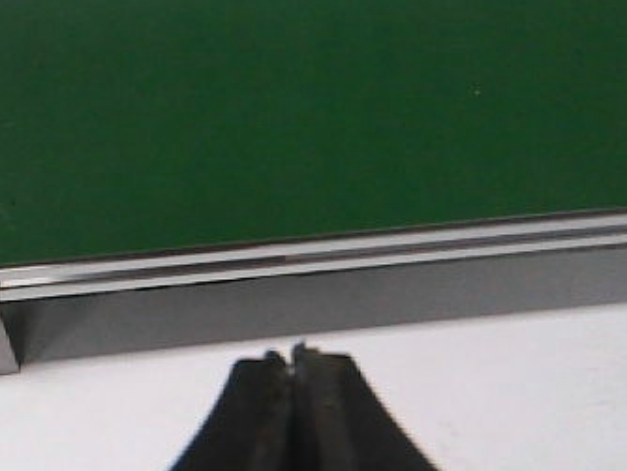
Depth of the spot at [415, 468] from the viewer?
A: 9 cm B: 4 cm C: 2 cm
A: 9 cm
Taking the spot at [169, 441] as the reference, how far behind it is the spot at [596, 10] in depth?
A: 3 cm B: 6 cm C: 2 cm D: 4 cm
B: 6 cm
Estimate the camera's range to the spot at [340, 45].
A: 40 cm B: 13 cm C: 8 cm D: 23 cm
A: 40 cm
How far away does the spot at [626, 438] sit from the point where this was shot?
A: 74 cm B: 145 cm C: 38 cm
C: 38 cm
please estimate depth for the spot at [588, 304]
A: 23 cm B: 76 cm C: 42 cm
C: 42 cm
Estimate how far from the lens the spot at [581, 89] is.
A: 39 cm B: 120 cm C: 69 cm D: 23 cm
A: 39 cm
